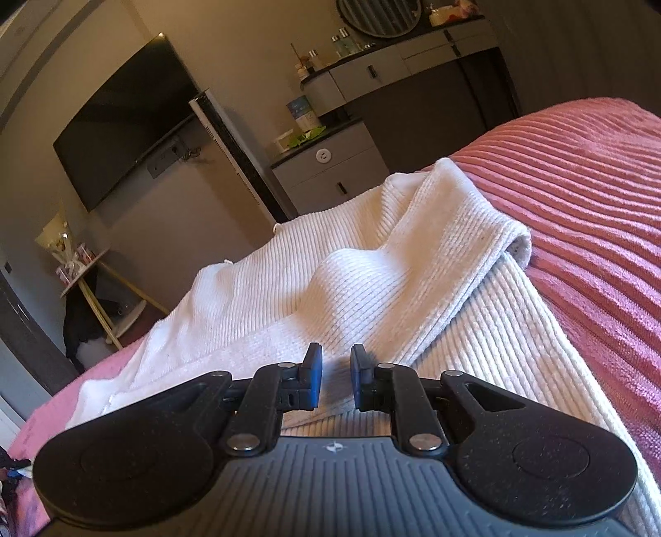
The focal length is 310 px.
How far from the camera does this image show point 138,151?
1.311 meters

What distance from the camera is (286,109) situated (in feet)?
4.384

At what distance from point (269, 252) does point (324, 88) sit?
98.2cm

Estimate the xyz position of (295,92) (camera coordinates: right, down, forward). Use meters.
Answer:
(-0.198, -0.910, 1.294)

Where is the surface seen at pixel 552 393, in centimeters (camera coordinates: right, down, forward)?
(7.6, 4.0, 8.3)

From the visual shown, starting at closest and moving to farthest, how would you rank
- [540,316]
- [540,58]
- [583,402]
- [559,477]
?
[559,477]
[583,402]
[540,316]
[540,58]

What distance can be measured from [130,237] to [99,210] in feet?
0.940

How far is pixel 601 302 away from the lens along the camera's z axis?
0.302 feet

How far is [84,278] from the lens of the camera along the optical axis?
140.9cm

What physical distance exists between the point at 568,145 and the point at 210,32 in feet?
5.453

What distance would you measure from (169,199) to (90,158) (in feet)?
1.946

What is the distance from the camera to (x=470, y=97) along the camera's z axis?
1.359m

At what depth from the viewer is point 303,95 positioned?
4.174 ft

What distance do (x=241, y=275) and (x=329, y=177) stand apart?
92.8 centimetres

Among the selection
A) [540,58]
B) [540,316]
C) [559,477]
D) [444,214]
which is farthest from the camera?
[540,58]

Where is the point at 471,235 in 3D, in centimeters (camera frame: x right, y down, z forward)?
(7.5, -2.5, 15.9)

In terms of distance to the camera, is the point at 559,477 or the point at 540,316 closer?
the point at 559,477

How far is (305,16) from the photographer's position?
1.088 metres

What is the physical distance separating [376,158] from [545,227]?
1092 millimetres

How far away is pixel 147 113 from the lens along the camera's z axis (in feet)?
4.016

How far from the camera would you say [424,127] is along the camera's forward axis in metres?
1.449

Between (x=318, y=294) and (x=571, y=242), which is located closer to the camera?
(x=571, y=242)

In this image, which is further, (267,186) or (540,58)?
(267,186)
